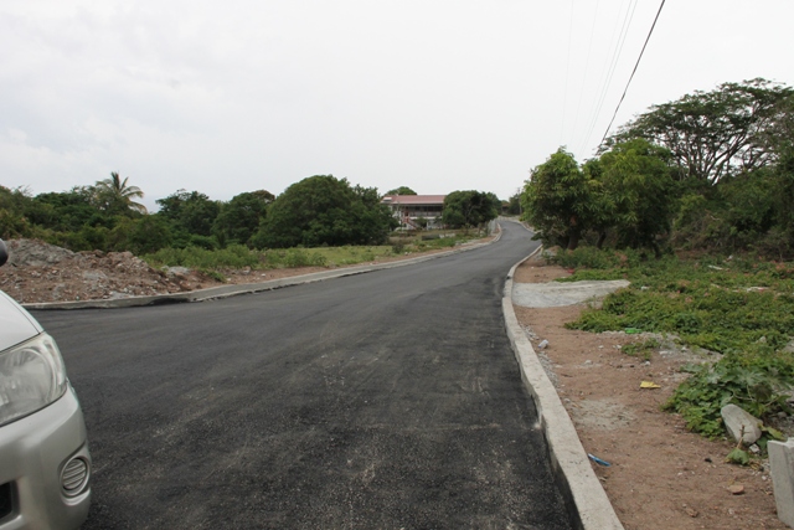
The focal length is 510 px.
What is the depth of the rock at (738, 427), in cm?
339.5
